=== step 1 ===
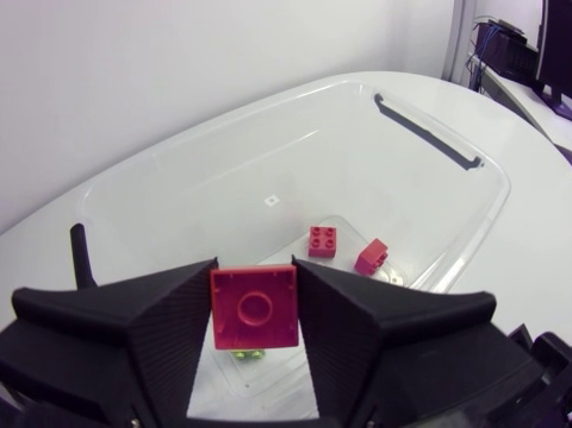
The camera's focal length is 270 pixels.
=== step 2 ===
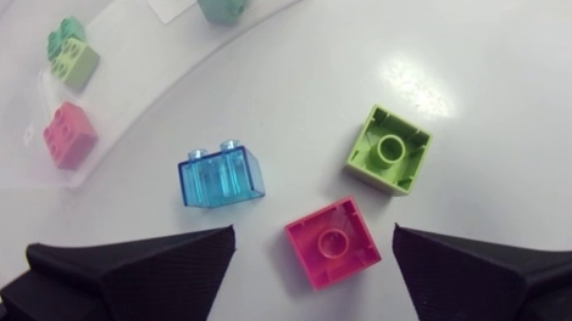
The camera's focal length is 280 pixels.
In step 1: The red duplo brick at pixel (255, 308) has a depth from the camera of 9 cm.
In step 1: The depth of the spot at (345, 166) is 31 cm.
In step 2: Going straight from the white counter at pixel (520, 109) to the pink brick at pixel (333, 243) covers 16 cm.
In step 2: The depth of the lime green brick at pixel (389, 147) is 12 cm.
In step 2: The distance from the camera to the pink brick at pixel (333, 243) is 11 cm.
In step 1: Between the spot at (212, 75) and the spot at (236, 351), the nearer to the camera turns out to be the spot at (236, 351).
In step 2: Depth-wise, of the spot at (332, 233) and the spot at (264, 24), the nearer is the spot at (332, 233).
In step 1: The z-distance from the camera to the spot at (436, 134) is 21 cm.
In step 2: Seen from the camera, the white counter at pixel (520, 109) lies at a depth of 14 cm.
